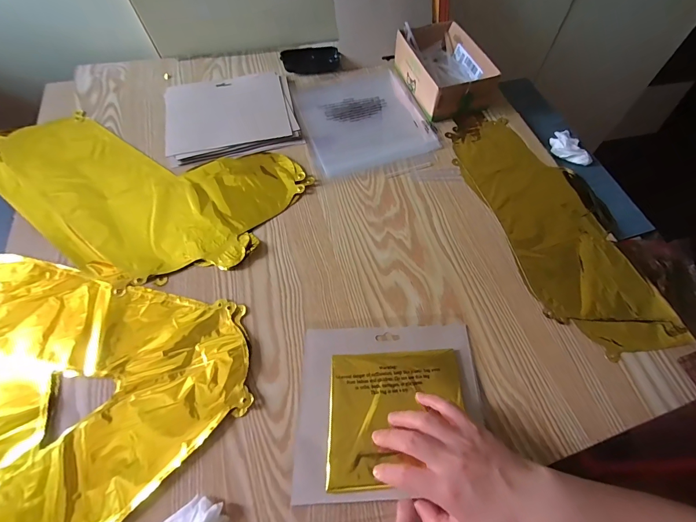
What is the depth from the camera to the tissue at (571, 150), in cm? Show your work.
Edge pixels: (554, 132), (590, 164)
Real size across the view ≈ 8.5 cm
Size in pixels = sqrt((590 - 554)^2 + (164 - 132)^2) = 48 px
Focal length ≈ 340 px
Depth = focal length * real size / size in pixels = 340 * 8.5 / 48 = 60.2 cm
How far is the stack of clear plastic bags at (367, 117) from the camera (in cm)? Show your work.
Edge pixels: (305, 136), (417, 105)
Real size across the view ≈ 20.8 cm
Size in pixels = sqrt((417 - 305)^2 + (136 - 105)^2) = 116 px
Depth = focal length * real size / size in pixels = 340 * 20.8 / 116 = 61.0 cm
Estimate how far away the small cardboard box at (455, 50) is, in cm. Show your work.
Edge pixels: (397, 71), (500, 71)
Real size across the view ≈ 19.2 cm
Size in pixels = 500 - 397 = 103 px
Depth = focal length * real size / size in pixels = 340 * 19.2 / 103 = 63.4 cm
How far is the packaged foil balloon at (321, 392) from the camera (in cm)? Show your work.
Edge pixels: (297, 417), (484, 417)
Real size across the view ≈ 20.2 cm
Size in pixels = 484 - 297 = 187 px
Depth = focal length * real size / size in pixels = 340 * 20.2 / 187 = 36.7 cm
